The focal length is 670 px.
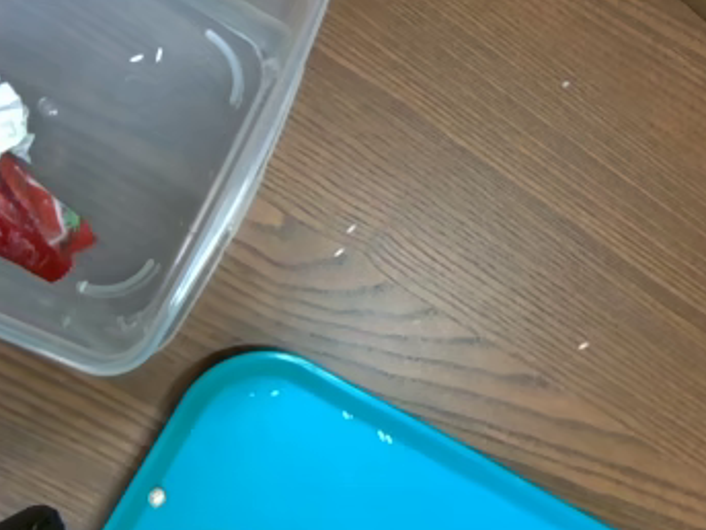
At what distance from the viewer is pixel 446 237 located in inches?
15.21

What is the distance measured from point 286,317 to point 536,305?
0.151m

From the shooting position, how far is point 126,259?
13.63 inches

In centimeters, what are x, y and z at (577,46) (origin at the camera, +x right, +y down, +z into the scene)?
(13.7, -13.3, 40.7)

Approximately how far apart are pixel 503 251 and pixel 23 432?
0.276 meters

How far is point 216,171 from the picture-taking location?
35.8 cm

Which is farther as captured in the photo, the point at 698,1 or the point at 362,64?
the point at 698,1

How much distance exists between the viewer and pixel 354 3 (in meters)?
0.378

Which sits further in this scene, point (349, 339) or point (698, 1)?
point (698, 1)

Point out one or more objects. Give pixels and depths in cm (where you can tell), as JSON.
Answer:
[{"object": "wooden table", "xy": [555, 245], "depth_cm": 40.1}, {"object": "red wrapper", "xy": [29, 224], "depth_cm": 30.9}, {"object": "tub", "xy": [253, 122]}]

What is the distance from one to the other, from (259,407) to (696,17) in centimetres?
36.6

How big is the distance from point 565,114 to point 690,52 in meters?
0.101

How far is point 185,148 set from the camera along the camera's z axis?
354mm

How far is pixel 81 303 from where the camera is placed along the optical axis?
0.340 metres

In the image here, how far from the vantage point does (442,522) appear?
37.8 centimetres

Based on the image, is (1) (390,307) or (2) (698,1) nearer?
(1) (390,307)

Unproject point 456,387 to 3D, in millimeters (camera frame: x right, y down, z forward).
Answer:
(61, 72, 385)

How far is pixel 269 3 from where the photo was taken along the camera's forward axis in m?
0.364
